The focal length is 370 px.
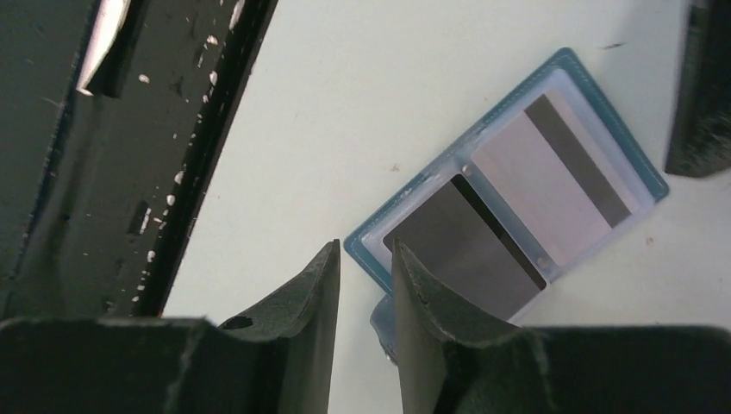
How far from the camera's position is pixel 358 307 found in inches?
8.52

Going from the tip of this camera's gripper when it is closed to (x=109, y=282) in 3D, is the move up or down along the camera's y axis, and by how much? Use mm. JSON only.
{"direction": "down", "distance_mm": 24}

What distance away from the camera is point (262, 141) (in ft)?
0.633

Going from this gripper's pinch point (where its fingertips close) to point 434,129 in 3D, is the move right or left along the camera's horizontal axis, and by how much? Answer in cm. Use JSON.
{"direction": "right", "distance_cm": 3.7}

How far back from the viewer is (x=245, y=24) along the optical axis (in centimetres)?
18.0

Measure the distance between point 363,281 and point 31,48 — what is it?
0.646 ft

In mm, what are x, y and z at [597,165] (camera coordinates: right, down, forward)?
(122, -22, 196)

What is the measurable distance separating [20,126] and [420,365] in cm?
21.8

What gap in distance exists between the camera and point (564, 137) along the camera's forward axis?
19.2 centimetres

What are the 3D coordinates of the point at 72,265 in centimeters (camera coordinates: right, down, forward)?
(-15.6, 3.1, 19.4)

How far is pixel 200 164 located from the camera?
19.3cm

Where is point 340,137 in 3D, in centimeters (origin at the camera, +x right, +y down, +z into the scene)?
(-1.5, -3.7, 19.6)

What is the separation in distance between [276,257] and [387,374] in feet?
0.327

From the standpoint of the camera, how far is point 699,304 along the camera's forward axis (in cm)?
23.4

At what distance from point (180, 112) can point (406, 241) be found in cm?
13.2

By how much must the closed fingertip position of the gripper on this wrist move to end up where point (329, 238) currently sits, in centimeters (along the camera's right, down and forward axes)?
(-2.0, 0.0, 5.7)

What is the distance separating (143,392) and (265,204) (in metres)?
0.175

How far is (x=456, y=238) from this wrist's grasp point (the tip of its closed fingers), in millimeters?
68

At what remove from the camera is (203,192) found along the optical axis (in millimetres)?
196

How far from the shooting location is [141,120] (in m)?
0.184

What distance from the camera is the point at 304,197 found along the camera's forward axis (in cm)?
20.1

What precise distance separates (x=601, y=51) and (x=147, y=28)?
9.09 inches

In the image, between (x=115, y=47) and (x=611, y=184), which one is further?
(x=611, y=184)

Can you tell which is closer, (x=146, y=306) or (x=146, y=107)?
(x=146, y=107)

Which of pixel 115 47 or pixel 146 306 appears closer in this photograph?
pixel 115 47
